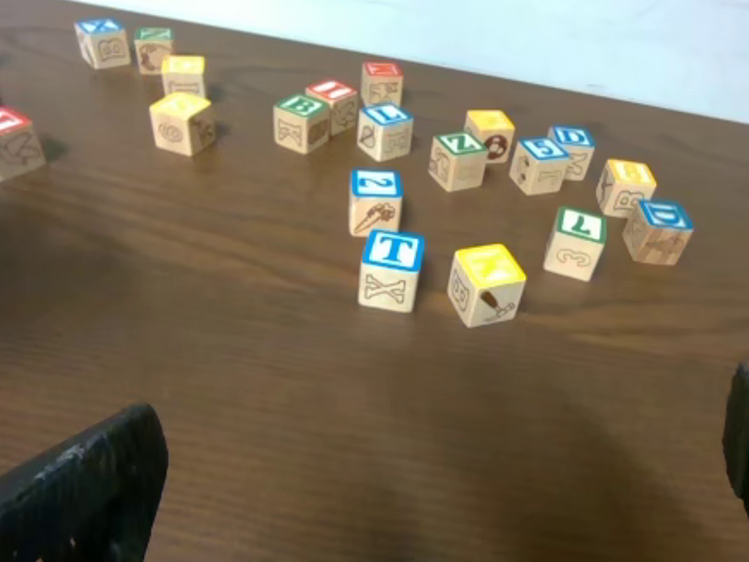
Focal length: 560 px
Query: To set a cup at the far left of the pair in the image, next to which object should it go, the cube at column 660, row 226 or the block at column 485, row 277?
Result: The block
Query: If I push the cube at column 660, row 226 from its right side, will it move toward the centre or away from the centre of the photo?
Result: Toward the centre
